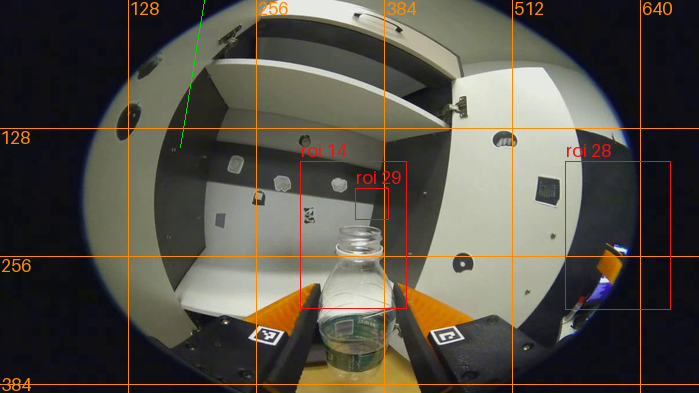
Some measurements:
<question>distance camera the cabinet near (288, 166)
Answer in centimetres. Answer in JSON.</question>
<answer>{"result_cm": 44.1}</answer>
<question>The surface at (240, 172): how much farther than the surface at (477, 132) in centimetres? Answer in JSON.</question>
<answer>{"result_cm": 13.8}</answer>
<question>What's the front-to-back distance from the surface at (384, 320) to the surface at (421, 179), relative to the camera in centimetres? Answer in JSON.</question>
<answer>{"result_cm": 28.0}</answer>
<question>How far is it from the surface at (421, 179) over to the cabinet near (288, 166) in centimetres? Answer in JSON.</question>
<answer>{"result_cm": 31.7}</answer>
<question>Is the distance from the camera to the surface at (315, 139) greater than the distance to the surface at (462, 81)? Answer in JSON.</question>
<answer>{"result": true}</answer>
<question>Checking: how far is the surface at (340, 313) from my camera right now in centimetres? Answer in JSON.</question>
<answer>{"result_cm": 10.7}</answer>
